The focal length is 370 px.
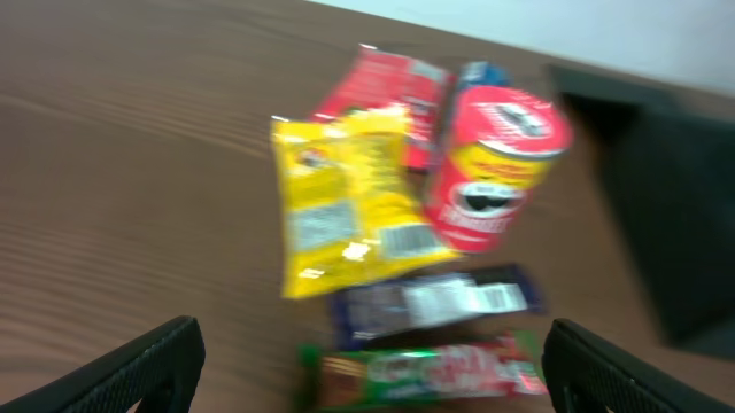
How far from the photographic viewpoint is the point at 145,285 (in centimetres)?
22.8

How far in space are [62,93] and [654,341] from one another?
51.9 cm

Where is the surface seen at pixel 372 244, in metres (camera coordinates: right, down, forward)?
(0.001, 0.024, 0.237)

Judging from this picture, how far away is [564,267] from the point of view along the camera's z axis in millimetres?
290

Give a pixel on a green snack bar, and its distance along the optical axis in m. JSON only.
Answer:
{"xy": [425, 369], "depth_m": 0.201}

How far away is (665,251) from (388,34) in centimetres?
41.4

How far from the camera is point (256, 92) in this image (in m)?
0.378

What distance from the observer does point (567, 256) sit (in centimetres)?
29.9

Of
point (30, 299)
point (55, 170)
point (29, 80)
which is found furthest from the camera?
point (29, 80)

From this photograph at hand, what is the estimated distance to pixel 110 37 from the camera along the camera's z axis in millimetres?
402

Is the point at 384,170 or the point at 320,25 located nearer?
the point at 384,170

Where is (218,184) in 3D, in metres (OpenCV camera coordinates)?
(-0.119, -0.018, 0.290)

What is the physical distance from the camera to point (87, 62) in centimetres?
36.6

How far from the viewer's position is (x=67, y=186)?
0.266 metres

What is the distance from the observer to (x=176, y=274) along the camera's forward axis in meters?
0.235

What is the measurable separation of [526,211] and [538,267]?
0.193 feet

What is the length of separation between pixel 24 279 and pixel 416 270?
241 mm

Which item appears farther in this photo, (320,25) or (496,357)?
(320,25)
